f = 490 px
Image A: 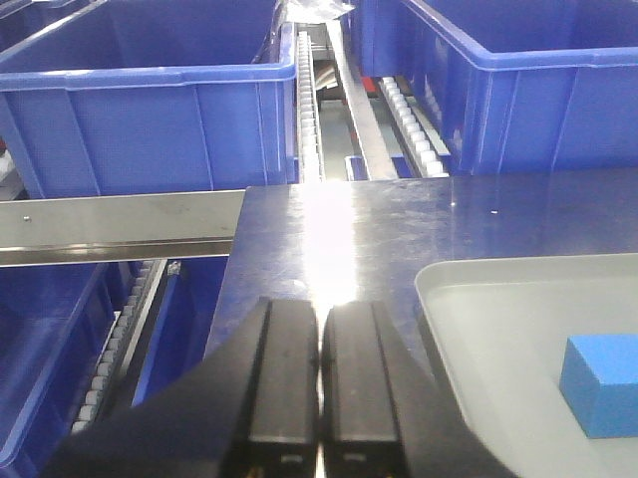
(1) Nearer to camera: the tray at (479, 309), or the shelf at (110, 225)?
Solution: the tray
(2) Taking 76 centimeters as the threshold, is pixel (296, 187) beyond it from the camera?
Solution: no
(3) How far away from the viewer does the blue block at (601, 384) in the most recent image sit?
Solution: 21.3 centimeters
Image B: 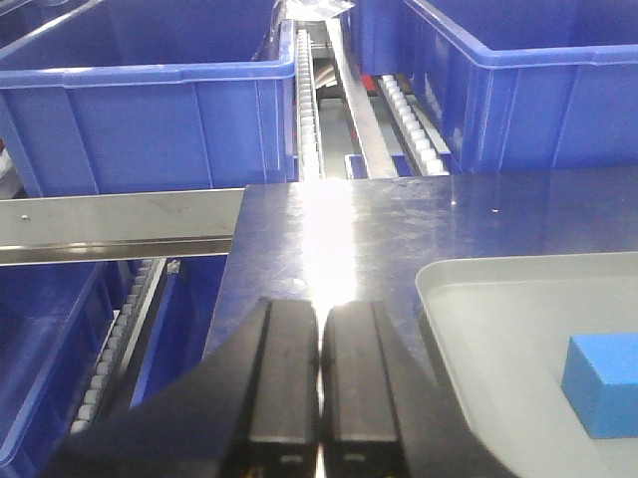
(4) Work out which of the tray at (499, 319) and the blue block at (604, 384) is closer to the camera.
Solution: the blue block
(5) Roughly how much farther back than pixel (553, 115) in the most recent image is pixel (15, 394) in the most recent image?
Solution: 45.6 centimeters
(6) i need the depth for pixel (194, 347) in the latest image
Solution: 115.2 centimeters
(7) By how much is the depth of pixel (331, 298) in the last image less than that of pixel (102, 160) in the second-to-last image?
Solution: 19.6 centimeters
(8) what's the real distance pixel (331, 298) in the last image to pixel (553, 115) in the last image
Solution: 35.0 centimeters
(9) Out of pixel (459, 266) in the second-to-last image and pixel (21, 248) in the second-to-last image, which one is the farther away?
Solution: pixel (21, 248) in the second-to-last image
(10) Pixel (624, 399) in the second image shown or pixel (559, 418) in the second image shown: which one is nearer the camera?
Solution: pixel (624, 399) in the second image shown
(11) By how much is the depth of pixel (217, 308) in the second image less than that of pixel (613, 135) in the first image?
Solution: 18.2 centimeters
